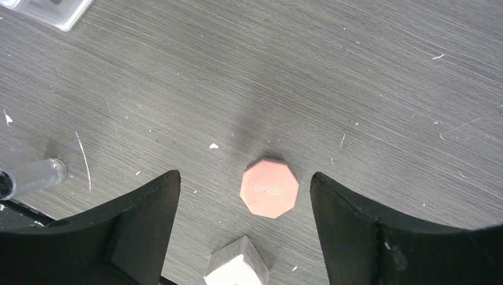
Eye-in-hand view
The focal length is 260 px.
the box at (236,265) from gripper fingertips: 17.2cm.
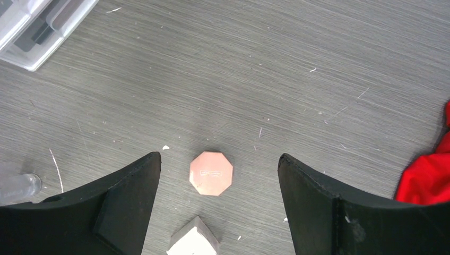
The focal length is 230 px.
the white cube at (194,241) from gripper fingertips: 21.5cm.
